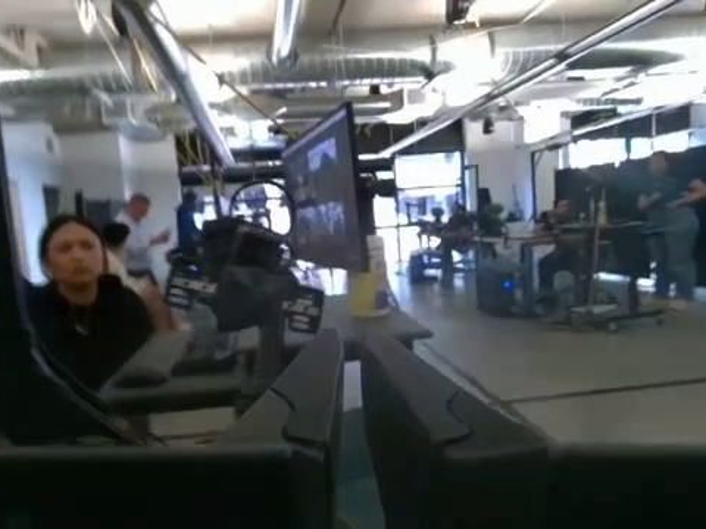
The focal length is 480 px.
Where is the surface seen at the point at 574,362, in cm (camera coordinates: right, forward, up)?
(162.8, 368.2, -72.6)

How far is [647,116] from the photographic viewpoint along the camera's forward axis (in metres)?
5.273

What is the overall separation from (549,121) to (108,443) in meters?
5.630

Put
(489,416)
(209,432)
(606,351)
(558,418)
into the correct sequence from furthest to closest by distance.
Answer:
(606,351)
(558,418)
(209,432)
(489,416)

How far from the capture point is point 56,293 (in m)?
1.376

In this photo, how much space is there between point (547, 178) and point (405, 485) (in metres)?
5.769

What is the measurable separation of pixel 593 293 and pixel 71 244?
4.637 m

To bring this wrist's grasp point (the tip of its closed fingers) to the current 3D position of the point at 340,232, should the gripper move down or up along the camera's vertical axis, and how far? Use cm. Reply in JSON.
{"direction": "up", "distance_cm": 9.6}

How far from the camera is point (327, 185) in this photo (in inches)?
46.59

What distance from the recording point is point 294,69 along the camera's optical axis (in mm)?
4498

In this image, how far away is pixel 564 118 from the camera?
17.631 feet

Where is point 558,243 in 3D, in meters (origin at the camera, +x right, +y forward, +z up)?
(2.063, 5.037, 0.216)

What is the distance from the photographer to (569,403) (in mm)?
2988

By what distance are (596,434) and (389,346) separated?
2.922m

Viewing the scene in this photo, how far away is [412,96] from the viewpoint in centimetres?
540.0

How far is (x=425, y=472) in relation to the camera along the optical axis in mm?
70

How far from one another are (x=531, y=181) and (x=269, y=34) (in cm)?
315.8

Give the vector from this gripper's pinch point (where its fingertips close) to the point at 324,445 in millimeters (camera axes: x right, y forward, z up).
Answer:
(-4, -50, -3)

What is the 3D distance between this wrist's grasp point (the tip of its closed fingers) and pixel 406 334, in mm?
1012

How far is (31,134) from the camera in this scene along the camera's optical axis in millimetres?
4439

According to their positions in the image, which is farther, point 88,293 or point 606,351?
point 606,351

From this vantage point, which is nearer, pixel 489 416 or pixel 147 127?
pixel 489 416

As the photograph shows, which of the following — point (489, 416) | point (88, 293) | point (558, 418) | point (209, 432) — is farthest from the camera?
point (558, 418)

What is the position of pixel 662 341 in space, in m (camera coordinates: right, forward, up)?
(2.462, 4.029, -0.619)

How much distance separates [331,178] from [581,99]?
16.859 ft

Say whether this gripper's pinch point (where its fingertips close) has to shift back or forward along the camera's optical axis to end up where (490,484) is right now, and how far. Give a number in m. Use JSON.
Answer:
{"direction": "back", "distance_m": 0.057}

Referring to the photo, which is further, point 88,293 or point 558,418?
point 558,418
